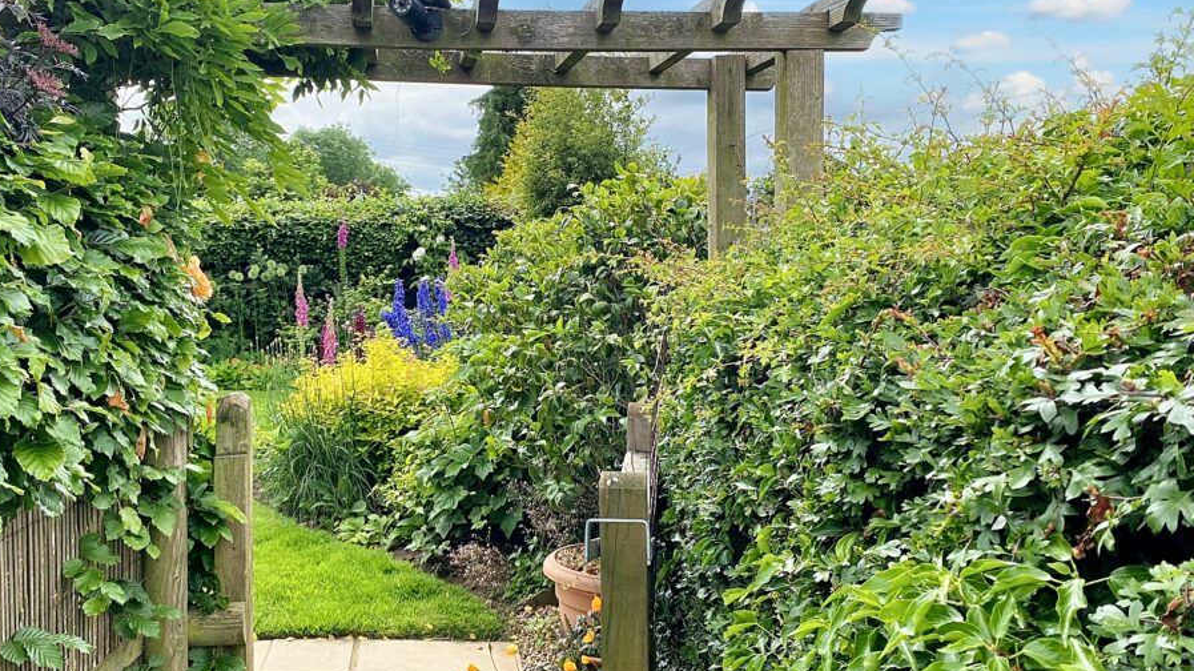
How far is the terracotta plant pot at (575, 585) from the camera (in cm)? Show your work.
Edge pixels: (571, 544), (571, 627)
Physical size ~ 32.7 cm
Size in the image = 627 - 544 = 83 px
Focal length ~ 910 px
Depth = focal length * physical size / size in the image = 910 * 32.7 / 83 = 358.5 cm
